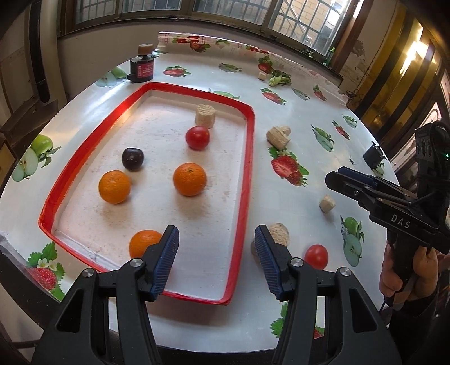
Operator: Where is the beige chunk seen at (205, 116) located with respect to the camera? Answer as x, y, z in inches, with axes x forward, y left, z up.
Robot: [9.3, 0.6, 3.9]
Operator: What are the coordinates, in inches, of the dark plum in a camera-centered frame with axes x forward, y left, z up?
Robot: [7.0, 3.7, 1.2]
